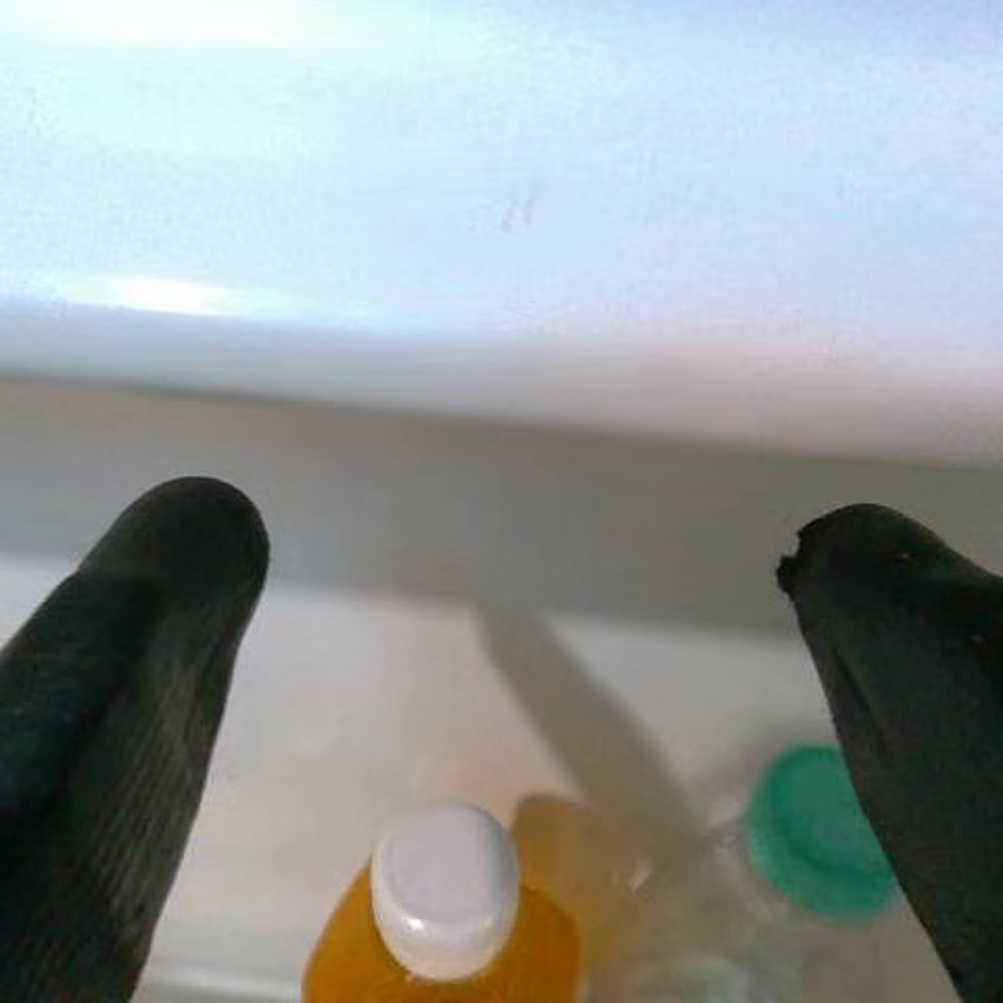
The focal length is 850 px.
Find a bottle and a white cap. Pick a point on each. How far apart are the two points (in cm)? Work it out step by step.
Bottle: at (437, 924), depth: about 15.4 cm
White cap: at (441, 866), depth: about 16.1 cm
Difference across the image: about 0.8 cm
Depth difference = 16.1 - 15.4 = 0.7 cm
Total distance = sqrt(difference across the image^2 + depth difference^2) = sqrt(0.8^2 + 0.7^2) = 1.1 cm
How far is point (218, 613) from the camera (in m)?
0.085
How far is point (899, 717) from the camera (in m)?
0.078
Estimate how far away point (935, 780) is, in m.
0.073
